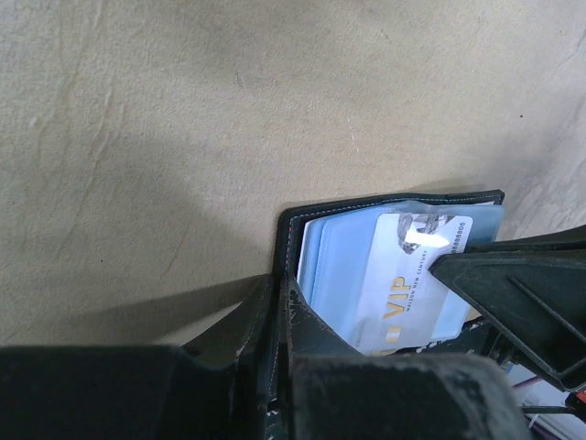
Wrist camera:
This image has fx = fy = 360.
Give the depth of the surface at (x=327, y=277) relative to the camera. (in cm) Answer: Around 15.9 cm.
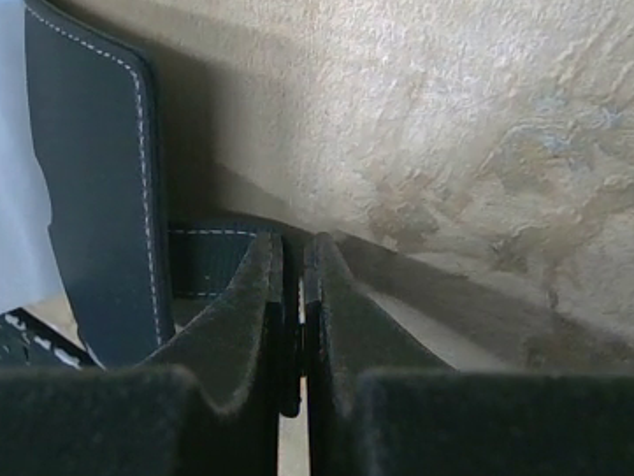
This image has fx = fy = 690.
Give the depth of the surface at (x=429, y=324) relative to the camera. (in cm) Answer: Around 14.7 cm.
